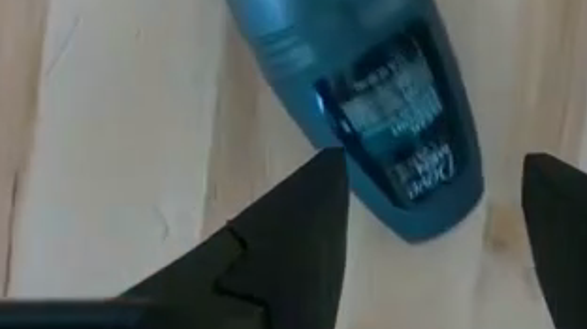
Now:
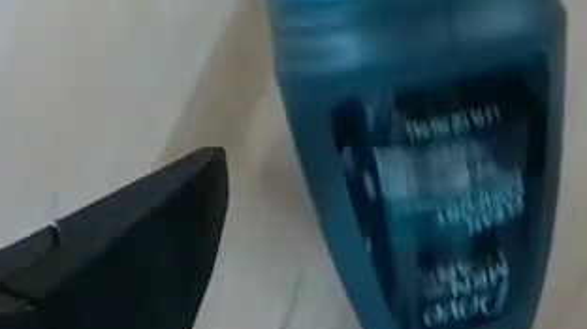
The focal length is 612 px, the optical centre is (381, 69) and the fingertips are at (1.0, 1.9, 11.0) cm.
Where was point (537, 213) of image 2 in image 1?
[453, 107]
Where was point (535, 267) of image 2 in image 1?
[467, 139]
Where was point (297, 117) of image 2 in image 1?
[289, 103]
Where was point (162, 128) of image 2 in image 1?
[205, 143]
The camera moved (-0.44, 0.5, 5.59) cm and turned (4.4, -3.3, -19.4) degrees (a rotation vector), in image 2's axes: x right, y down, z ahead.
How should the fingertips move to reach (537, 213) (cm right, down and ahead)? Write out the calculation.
Same point in image 1: (453, 107)
Lens distortion: small
With the camera's turn undone = (453, 107) rotated by (-4.4, 3.3, 19.4) degrees = (464, 182)
Parallax in x = 464 − 537 = -73 px
Pixels from centre = 464 − 381 = 83 px
Depth = (focal length × move right − pixels from centre × move ahead) / parallax = (612 × (-0.44) − 83 × 5.59) / (-73) = (-269.28 − 463.97) / (-73) = -733.25 / (-73) = 10.0 cm
Right of the camera = (x − centre x) × depth / focal length = (537 − 381) × 10.0 / 612 = 2.5 cm
Down from the camera = (y − centre y) × depth / focal length = (213 − 69) × 10.0 / 612 = 2.4 cm
From the fingertips = (right, down, depth) − fingertips = (2.5, 2.4, 10.0) − (1.0, 1.9, 11.0) = (1.5, 0.5, -1.0) cm
Is that point where the fingertips would close? yes
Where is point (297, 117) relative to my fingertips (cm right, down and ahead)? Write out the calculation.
Same point in image 1: (289, 103)
Lens distortion: small, but the point shifts too little to triangulate reliably
Estimated depth ≈ 8.5 cm
Right of the camera = (x − centre x) × depth / focal length = (297 − 381) × 8.5 / 612 = -1.2 cm
Down from the camera = (y − centre y) × depth / focal length = (117 − 69) × 8.5 / 612 = 0.7 cm
From the fingertips = (right, down, depth) − fingertips = (-1.2, 0.7, 8.5) − (1.0, 1.9, 11.0) = (-2.2, -1.2, -2.5) cm
Is that point where the fingertips would close? no
